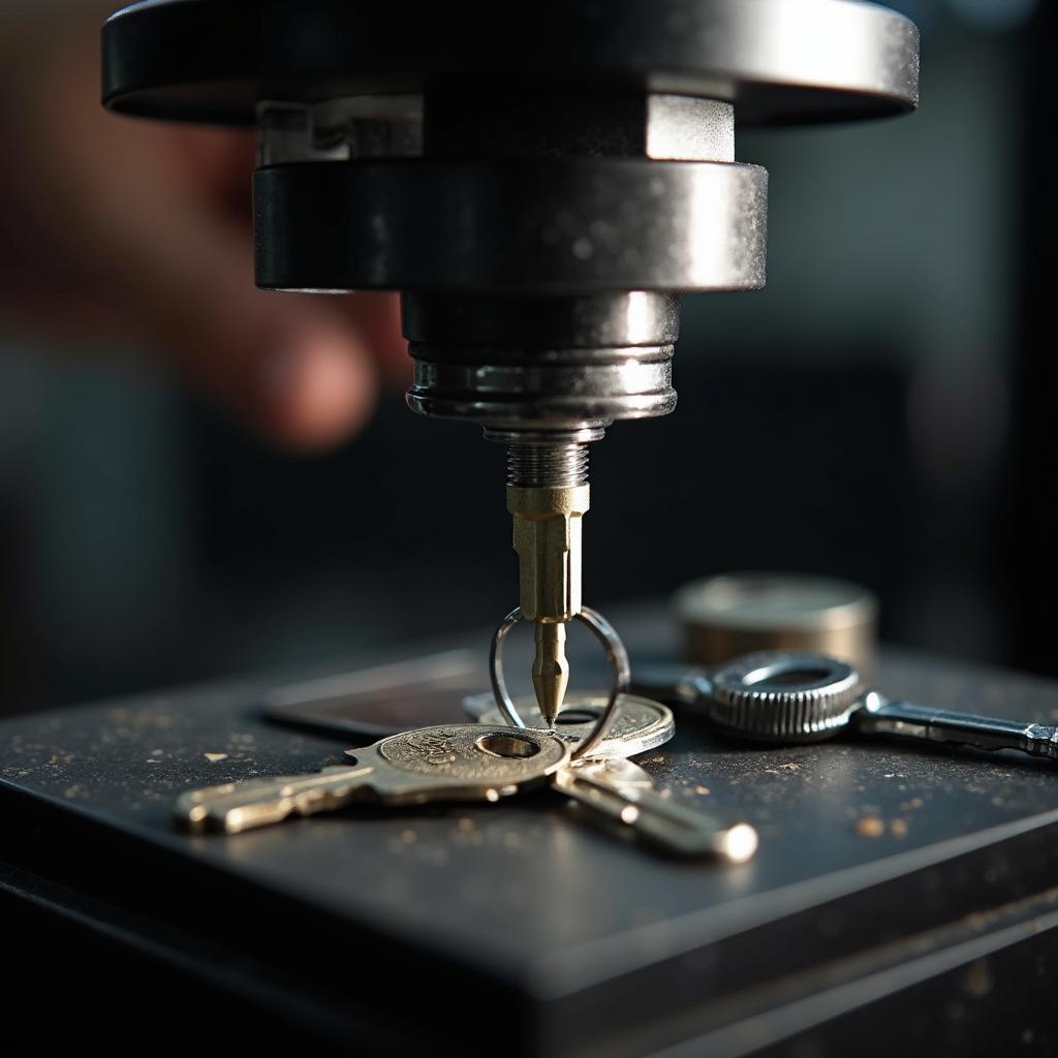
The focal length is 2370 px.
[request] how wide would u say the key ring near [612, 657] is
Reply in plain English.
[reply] Width-wise, the key ring near [612, 657] comes in at 1.9 cm.
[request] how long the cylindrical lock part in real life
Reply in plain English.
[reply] The maximum extent of the cylindrical lock part is roughly 3.5 cm.
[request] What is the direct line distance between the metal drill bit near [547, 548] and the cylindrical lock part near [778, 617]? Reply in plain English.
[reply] Taking depth into account, the metal drill bit near [547, 548] and the cylindrical lock part near [778, 617] are 10.7 cm apart.
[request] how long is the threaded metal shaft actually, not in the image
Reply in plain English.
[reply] End to end, the threaded metal shaft spans about 1.1 cm.
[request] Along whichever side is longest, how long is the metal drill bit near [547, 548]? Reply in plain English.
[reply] The object referred to as the metal drill bit near [547, 548] is roughly 4.0 cm long.
